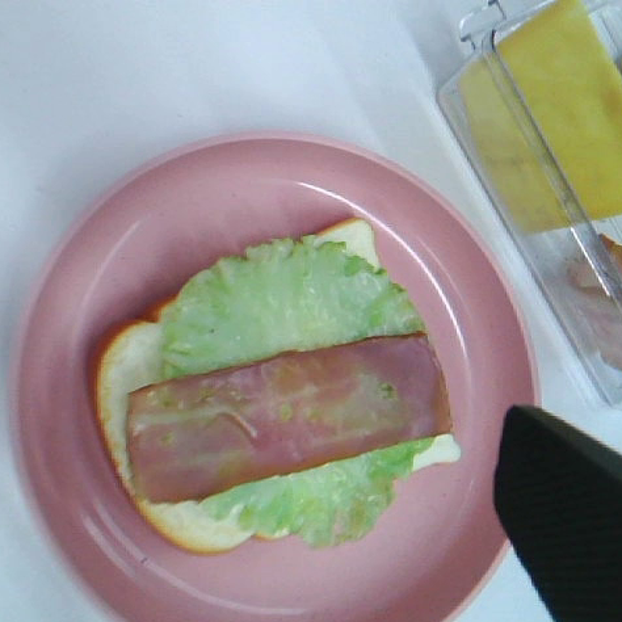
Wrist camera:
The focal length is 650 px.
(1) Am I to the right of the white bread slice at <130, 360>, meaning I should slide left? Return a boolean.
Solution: True
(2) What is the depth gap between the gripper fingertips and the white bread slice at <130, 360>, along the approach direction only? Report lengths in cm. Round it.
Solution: Around 11 centimeters
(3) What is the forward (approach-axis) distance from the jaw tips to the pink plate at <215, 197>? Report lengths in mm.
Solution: Around 164 millimeters
